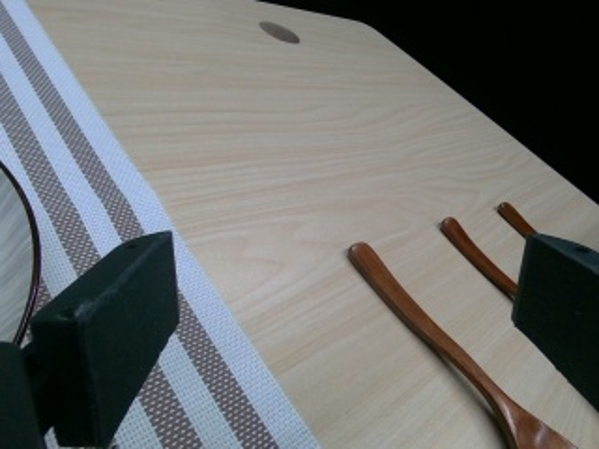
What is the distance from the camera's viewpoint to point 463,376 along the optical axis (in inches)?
8.09

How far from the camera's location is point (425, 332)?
0.208m

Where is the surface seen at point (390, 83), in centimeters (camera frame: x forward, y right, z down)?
(48.3, 10.9, -16.9)

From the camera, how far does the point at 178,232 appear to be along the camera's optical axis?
202 millimetres

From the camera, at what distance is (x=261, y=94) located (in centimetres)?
33.7

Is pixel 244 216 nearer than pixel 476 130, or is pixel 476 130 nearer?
pixel 244 216

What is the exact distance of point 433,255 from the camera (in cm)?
27.1

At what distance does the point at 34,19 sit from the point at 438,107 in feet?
1.349

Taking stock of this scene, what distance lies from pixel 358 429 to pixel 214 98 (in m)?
0.243

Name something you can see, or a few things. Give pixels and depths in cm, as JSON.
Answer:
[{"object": "spoons", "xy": [437, 328], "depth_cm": 21.2}]

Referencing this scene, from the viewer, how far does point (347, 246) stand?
24.4cm

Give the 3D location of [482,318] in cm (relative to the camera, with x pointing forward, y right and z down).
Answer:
(24.4, 11.1, 5.8)

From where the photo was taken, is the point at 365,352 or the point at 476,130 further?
the point at 476,130

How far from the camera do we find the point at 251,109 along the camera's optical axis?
12.36 inches

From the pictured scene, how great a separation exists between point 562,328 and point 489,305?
0.620 ft

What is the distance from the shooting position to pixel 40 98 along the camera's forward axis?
0.231 meters

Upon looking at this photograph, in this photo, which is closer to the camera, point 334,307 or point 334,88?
point 334,307

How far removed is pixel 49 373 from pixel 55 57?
0.268 metres
